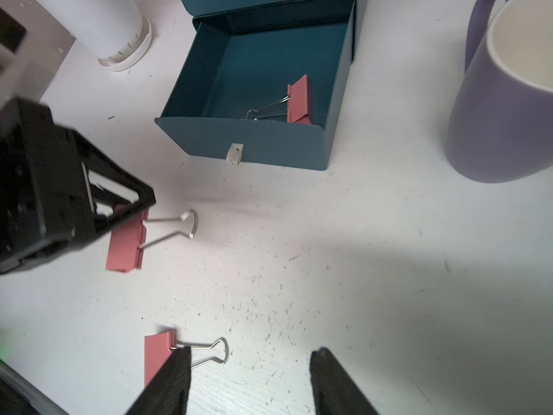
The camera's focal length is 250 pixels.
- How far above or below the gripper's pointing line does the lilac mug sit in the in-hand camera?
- 73 millimetres up
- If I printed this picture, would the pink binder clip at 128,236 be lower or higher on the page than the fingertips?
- higher
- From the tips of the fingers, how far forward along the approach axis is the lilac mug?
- around 87 millimetres
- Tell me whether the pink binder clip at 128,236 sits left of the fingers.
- yes
